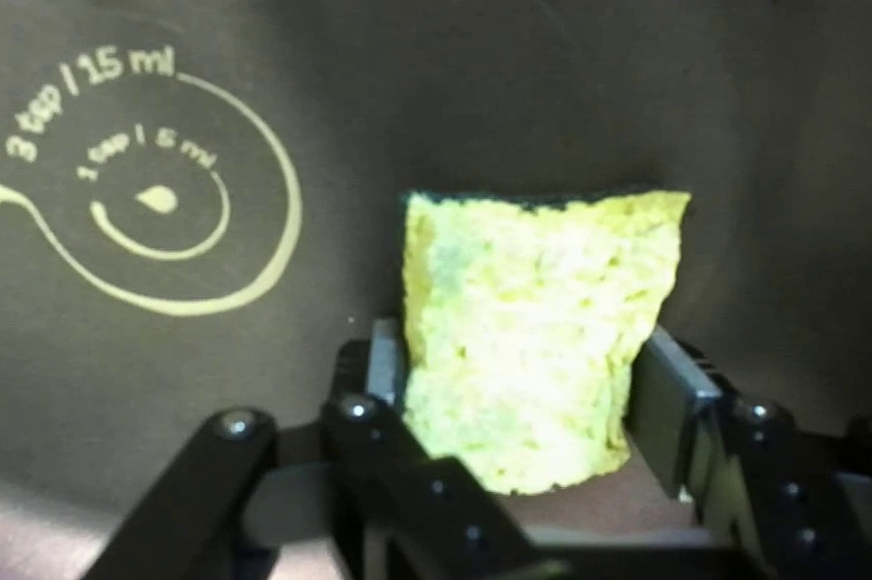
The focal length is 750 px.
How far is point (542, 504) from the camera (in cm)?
19.0
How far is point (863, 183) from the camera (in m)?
0.140
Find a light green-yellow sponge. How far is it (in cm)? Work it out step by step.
Pixel: (538, 283)
Endpoints: (408, 344), (642, 342)
Size in pixels = √((642 − 408)² + (344 − 342)²) = 234 px
Physical size ≈ 4.7 cm
Depth = focal length × physical size / size in pixels = 750 × 4.7 / 234 = 15.1 cm
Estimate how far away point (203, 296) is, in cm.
16.8
